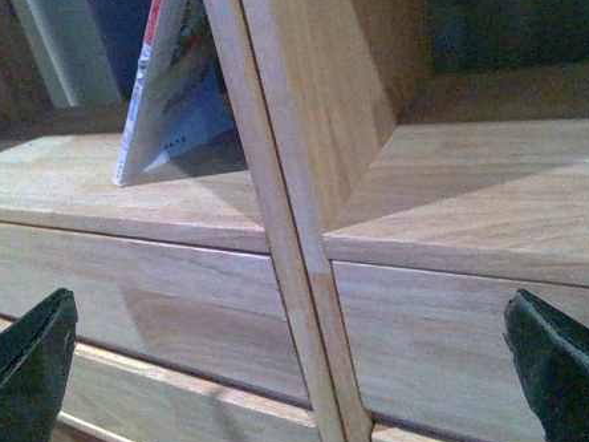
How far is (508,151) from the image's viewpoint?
1.297 feet

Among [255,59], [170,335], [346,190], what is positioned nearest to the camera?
[255,59]

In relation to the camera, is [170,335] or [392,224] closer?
[392,224]

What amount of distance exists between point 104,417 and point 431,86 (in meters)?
0.541

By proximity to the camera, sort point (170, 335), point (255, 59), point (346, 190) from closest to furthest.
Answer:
point (255, 59), point (346, 190), point (170, 335)

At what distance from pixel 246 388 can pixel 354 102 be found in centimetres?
28.2

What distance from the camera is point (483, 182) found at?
1.191 ft

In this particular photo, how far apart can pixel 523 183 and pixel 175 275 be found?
26.6 centimetres

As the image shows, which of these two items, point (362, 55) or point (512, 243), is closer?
point (512, 243)

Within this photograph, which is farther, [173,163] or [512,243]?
[173,163]

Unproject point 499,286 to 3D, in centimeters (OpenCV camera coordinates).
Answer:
(11.2, 3.5, 30.5)

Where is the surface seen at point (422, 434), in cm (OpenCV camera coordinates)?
(9.7, 16.3, 42.3)

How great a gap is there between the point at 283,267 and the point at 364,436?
16.7 centimetres

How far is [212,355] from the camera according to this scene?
0.469 metres

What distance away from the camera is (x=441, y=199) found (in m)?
0.353

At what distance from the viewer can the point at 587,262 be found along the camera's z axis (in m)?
0.276

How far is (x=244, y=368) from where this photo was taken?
0.457 metres

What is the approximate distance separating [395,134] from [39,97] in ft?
2.226

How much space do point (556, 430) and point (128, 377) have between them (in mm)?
529

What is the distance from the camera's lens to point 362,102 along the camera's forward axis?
394 millimetres

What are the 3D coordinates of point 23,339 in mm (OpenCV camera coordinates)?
(-42, 19, 80)

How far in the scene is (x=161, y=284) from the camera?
1.471ft

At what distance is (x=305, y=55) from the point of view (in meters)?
0.302
